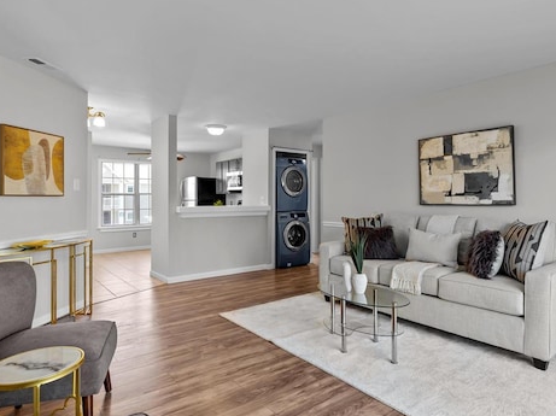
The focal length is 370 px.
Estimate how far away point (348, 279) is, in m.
3.07
